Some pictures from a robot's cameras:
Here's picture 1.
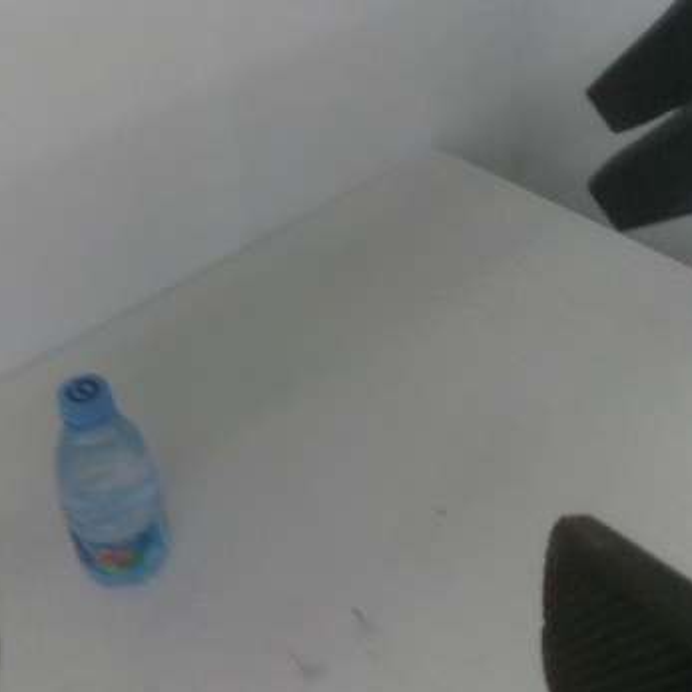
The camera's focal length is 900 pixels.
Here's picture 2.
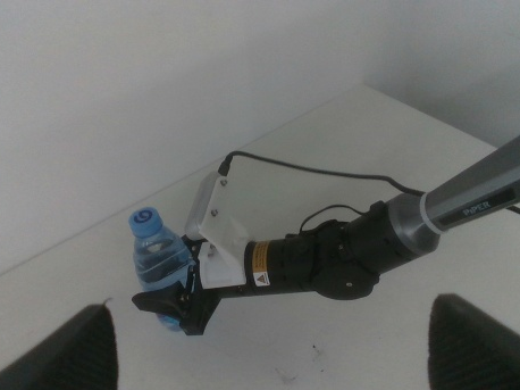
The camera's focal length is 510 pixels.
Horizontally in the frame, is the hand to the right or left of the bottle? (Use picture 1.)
right

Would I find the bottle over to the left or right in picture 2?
left

